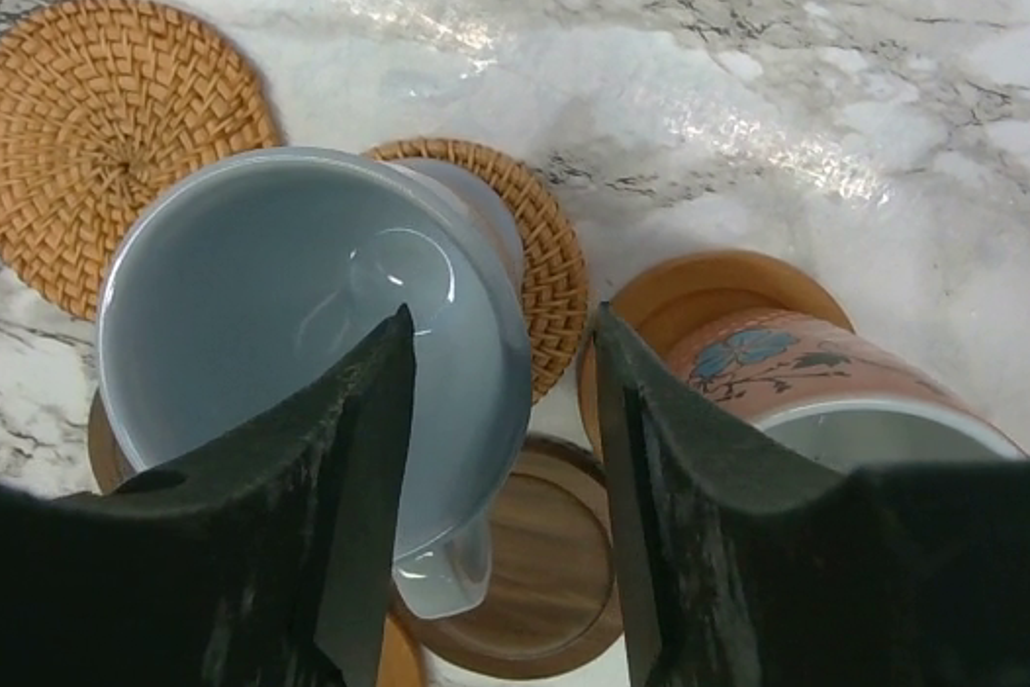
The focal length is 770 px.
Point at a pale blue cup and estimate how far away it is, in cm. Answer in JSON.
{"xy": [277, 306], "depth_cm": 18.4}
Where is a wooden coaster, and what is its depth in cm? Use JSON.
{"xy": [688, 290], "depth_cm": 23.7}
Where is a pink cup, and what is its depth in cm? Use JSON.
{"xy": [825, 365], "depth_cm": 14.8}
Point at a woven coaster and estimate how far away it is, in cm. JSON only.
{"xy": [539, 249], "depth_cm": 24.0}
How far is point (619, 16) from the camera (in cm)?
23.0
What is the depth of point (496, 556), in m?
0.259
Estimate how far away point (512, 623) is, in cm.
26.3
